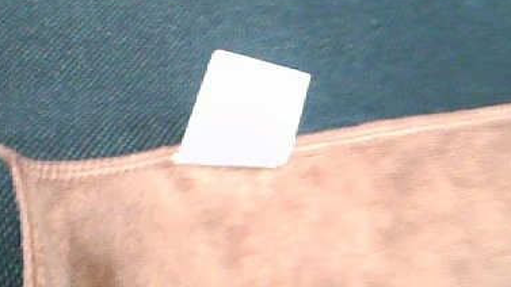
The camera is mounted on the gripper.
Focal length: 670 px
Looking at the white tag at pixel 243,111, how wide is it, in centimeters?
~3.2 centimeters
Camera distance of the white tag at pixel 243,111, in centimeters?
~20.2 centimeters
